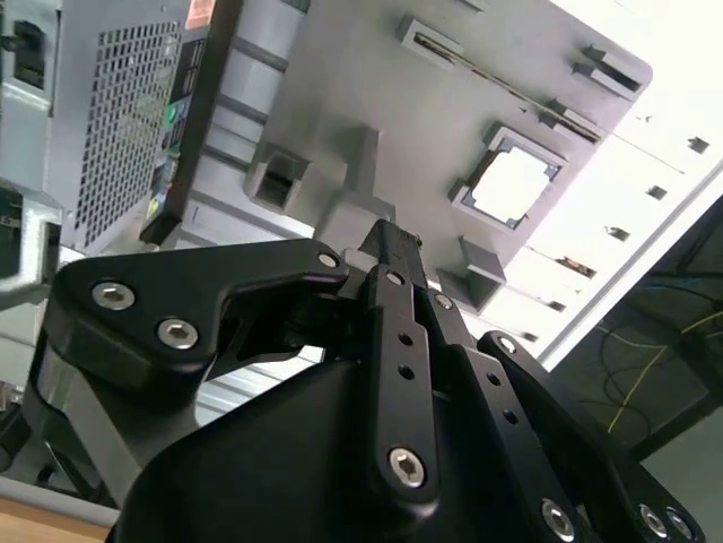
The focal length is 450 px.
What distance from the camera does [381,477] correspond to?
0.06 m

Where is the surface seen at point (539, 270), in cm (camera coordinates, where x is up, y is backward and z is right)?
(-0.2, -37.6, 15.1)

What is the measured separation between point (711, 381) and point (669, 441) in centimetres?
53.6

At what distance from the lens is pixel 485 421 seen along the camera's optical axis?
83mm

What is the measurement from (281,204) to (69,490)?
2.24m

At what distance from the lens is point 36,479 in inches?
76.79

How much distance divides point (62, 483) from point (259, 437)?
246.4 cm

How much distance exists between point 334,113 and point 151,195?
0.14 metres

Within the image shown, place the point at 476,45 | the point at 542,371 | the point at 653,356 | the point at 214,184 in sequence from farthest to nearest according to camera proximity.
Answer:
the point at 653,356
the point at 214,184
the point at 476,45
the point at 542,371

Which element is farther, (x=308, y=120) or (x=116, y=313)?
(x=308, y=120)

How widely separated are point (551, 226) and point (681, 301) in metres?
1.26

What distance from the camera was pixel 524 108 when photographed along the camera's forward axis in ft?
0.99

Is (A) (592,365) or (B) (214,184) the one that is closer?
(B) (214,184)

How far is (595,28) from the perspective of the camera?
0.28 metres

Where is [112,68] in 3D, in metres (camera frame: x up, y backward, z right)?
(0.083, -0.185, -0.103)

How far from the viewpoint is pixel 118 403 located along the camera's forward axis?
0.227 ft

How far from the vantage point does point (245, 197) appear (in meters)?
0.35

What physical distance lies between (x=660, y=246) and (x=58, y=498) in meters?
1.15

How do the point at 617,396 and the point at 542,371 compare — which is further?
the point at 617,396

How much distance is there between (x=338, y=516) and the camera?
0.06 metres

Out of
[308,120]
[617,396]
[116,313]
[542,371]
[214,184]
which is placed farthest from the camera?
[617,396]

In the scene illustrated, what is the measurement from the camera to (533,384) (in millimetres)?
108

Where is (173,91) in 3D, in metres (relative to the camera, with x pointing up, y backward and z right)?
(0.104, -0.260, -0.109)
